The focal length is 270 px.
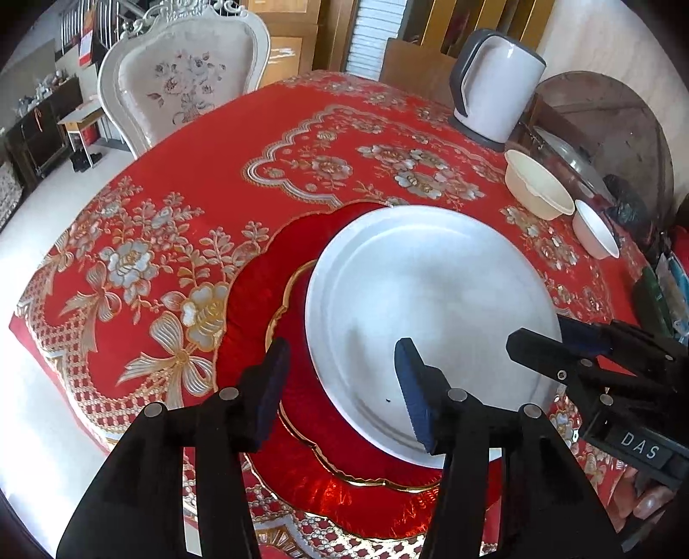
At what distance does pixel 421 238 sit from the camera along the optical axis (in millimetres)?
158

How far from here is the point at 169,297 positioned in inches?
6.42

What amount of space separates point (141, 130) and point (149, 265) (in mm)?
591

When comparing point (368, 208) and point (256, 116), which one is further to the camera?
point (256, 116)

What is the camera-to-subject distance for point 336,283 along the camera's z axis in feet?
0.433

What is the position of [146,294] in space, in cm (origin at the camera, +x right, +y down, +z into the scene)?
(-14.6, 1.0, 16.0)

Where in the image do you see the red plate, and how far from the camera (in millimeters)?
[301, 413], 115 millimeters

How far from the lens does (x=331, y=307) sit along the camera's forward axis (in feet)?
0.415

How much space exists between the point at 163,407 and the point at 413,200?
0.891 ft

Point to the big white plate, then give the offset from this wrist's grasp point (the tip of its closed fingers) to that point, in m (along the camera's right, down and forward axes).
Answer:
(430, 310), offset (0.056, -0.017, 0.028)

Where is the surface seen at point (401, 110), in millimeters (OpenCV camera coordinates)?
(117, -334, 430)

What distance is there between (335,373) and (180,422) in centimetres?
6.3

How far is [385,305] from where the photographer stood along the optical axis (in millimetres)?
151

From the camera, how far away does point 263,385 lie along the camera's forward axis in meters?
0.081

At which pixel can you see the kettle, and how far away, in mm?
(495, 86), 325 mm

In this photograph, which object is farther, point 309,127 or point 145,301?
point 309,127

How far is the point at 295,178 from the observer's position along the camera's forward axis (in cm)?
25.2

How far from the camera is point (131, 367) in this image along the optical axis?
0.428 feet

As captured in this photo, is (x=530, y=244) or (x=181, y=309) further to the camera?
(x=530, y=244)

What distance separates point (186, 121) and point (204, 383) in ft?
2.381

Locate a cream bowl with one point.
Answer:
[536, 189]

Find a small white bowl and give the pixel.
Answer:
[596,229]
